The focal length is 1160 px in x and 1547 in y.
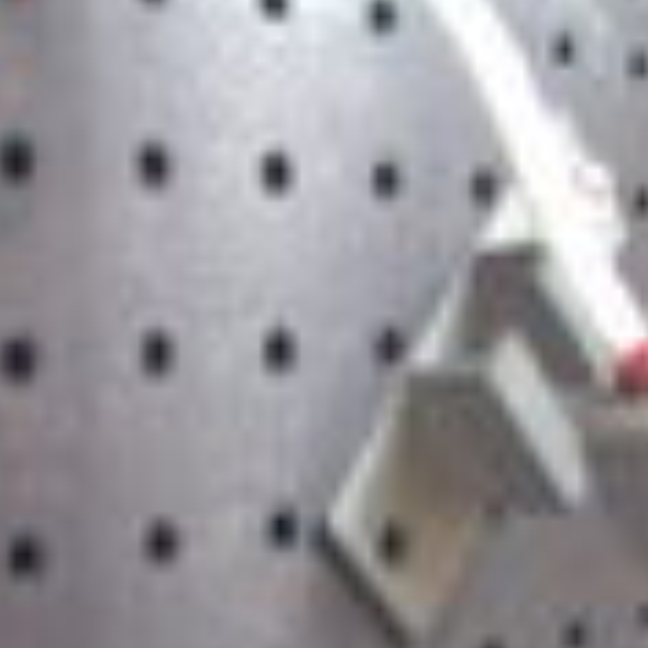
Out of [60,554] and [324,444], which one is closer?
[60,554]

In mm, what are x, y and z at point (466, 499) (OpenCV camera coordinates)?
(29, 26, 229)

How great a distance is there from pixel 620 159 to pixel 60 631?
15.0cm

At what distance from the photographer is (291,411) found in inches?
8.36

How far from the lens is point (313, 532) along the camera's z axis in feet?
0.704

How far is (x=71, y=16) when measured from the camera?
19.1 cm

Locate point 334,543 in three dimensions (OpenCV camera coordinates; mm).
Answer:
(2, 31, 214)

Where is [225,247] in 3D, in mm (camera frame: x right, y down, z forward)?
(-18, -10, 206)

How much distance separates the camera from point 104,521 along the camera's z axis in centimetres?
19.2

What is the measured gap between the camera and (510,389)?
0.203 metres

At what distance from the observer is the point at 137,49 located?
19.7cm

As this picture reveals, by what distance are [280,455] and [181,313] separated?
28 millimetres

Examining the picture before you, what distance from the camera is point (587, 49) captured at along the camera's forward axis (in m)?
0.255

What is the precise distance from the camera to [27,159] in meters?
0.203

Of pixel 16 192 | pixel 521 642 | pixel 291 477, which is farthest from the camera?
pixel 521 642

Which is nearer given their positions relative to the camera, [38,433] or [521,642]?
[38,433]

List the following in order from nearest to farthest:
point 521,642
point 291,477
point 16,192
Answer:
point 16,192 → point 291,477 → point 521,642

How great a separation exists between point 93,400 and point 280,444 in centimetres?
3.7

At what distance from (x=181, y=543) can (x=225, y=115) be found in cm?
5.8

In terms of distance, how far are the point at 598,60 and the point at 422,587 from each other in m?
0.101

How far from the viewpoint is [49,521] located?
0.187 meters

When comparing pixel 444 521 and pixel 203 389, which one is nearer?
pixel 203 389
